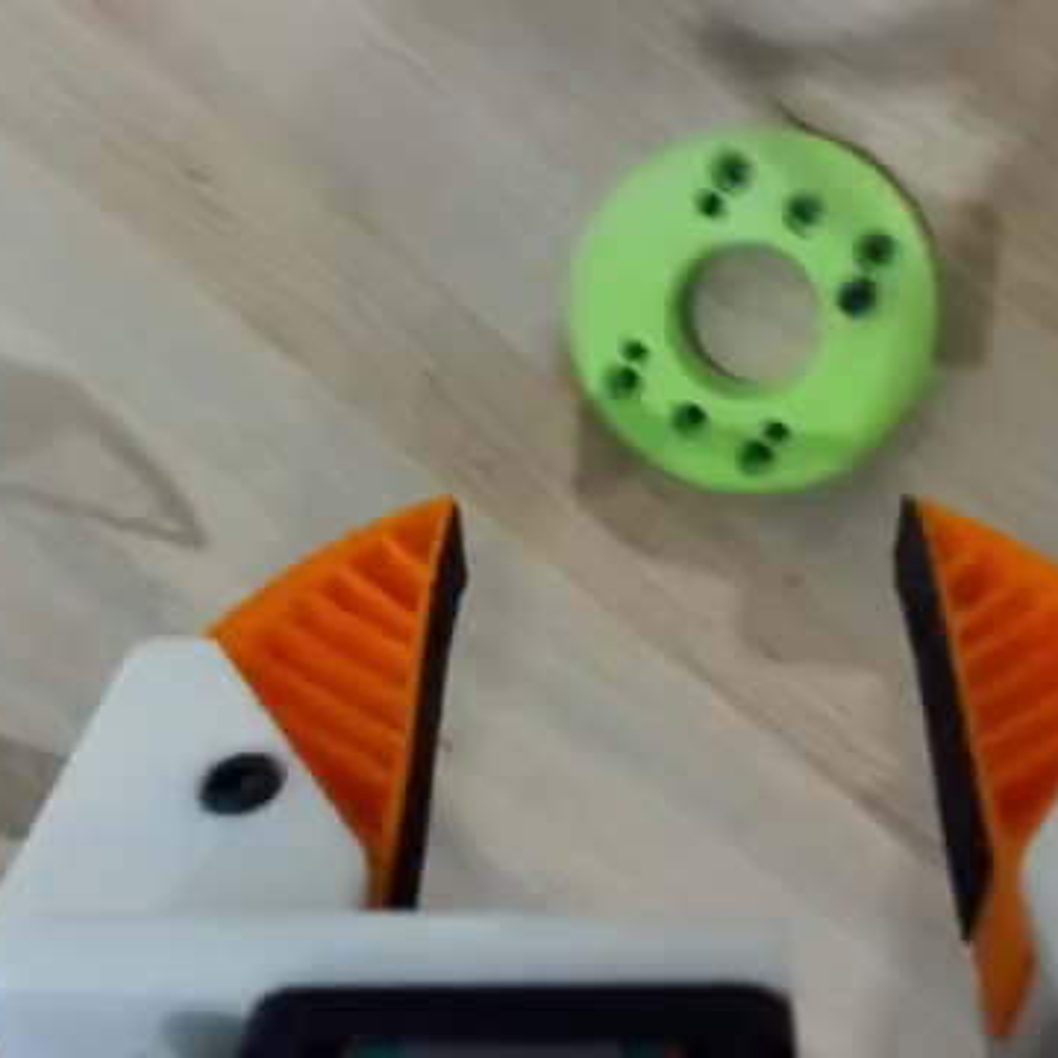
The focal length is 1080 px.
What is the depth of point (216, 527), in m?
0.330
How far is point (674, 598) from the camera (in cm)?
30.7
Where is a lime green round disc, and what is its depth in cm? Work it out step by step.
Location: (771, 189)
Edges: (568, 311), (936, 311)
Apparent size = 936 − 568 = 368 px
Physical size ≈ 8.8 cm
Depth = focal length × physical size ÷ apparent size = 1080 × 8.8 ÷ 368 = 25.8 cm
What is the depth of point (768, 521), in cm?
29.4
